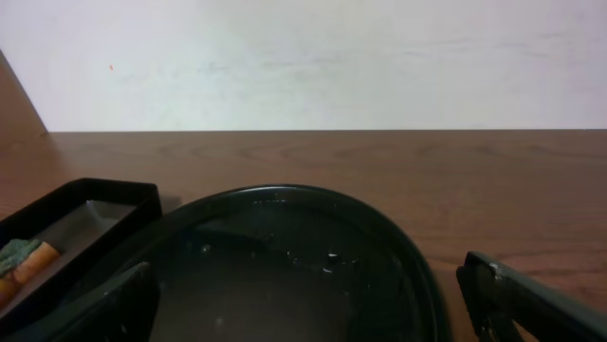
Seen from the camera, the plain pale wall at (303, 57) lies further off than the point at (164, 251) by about 0.202 m.
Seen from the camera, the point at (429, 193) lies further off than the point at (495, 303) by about 0.331 m.
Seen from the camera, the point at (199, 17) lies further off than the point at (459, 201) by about 0.196 m.
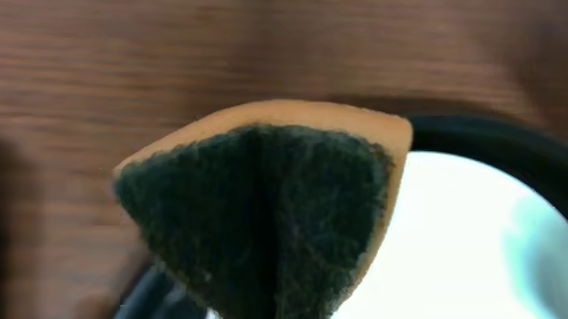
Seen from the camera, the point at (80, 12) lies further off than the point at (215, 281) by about 0.121 m.
